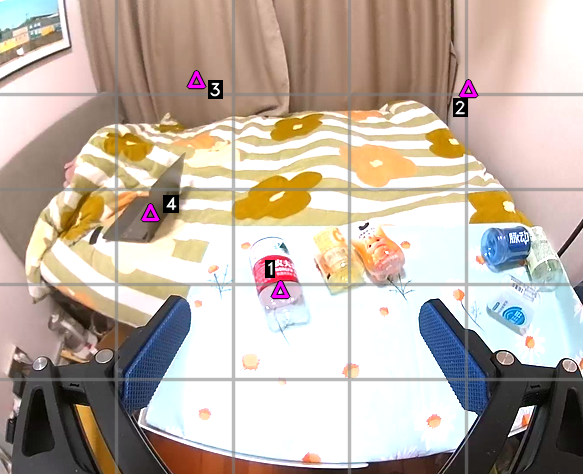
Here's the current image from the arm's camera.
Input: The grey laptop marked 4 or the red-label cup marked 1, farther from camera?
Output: grey laptop
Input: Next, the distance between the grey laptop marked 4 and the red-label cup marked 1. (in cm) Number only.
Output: 59.0
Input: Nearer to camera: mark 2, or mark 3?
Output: mark 2
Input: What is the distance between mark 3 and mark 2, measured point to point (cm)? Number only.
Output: 155.7
